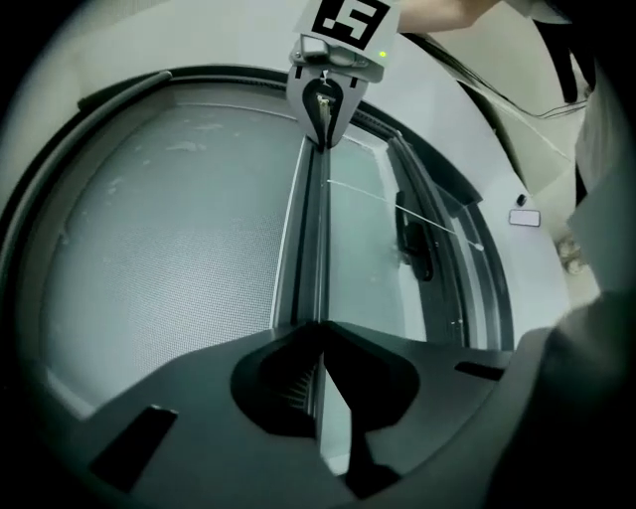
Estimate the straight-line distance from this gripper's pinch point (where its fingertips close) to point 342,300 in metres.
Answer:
0.088

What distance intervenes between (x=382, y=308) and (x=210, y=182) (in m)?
0.330

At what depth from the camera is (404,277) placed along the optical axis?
0.248 metres

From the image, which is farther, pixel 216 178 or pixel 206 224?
pixel 216 178

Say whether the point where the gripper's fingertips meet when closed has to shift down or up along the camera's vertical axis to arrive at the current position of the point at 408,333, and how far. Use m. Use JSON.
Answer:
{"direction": "down", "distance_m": 0.081}

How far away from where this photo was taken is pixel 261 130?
27.8 cm

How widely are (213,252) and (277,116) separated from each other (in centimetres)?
41.3

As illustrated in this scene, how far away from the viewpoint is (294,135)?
30.6 cm

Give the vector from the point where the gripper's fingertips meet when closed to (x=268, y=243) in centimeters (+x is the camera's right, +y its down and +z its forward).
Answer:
(-7.4, -6.6, 8.0)

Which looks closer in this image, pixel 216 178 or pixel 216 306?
pixel 216 306

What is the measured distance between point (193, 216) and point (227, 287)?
112mm

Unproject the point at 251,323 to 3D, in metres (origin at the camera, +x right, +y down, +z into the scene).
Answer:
(-0.074, 0.079, 0.149)

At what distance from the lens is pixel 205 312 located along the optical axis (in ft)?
0.444

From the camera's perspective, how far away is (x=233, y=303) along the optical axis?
0.492 feet

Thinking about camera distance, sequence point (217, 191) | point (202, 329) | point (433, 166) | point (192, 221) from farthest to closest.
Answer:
point (433, 166)
point (217, 191)
point (192, 221)
point (202, 329)

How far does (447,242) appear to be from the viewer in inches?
8.65

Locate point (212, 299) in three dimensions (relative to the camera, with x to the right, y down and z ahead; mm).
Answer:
(-119, 53, 143)

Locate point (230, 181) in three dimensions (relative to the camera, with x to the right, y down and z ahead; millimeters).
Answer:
(-140, -112, 203)

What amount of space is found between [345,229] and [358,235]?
0.025 m

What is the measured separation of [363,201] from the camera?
0.288 m

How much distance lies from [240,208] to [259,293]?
0.122m

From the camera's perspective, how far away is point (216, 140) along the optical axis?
0.737 feet

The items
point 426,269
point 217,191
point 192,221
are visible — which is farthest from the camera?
point 426,269

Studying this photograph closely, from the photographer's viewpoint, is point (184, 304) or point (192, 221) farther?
point (192, 221)

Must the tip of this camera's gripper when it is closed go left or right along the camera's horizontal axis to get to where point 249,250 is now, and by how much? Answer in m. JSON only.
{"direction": "left", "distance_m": 0.095}

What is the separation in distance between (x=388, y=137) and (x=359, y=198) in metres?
0.306

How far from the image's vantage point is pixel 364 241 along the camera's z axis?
0.247m
